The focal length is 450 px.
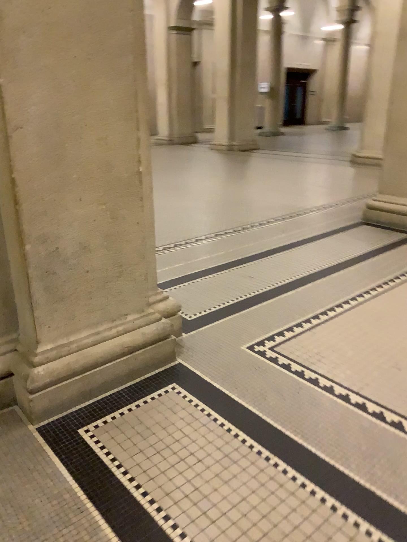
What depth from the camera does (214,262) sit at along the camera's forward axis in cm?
358

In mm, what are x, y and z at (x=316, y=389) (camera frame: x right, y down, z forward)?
(507, 558, 2020)

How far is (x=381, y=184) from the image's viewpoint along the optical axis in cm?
488

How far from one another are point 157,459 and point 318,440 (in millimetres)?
609

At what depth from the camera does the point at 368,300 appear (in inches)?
115

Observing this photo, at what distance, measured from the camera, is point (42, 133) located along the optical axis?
160 centimetres

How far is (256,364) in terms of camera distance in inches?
87.0

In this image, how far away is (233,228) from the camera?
14.7ft

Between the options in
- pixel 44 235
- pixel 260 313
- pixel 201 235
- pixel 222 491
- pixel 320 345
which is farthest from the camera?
pixel 201 235

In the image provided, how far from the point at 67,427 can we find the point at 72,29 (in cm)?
147

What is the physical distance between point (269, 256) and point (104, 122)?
2266mm

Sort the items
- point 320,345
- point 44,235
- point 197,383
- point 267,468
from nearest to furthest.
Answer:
point 267,468, point 44,235, point 197,383, point 320,345

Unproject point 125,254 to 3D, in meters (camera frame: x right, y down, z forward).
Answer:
(-0.34, -0.05, 1.98)

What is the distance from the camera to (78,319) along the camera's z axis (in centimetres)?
190

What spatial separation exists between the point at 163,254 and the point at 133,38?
2184 mm

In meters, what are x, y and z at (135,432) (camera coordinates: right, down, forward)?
(-0.26, 0.65, 1.75)

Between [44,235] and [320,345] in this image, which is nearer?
[44,235]

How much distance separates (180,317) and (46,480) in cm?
124

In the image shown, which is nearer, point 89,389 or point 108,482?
point 108,482

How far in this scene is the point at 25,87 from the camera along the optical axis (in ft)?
5.00

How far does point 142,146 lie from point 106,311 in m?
0.73

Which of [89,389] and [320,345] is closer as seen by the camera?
[89,389]

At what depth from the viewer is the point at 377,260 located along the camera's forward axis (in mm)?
3662
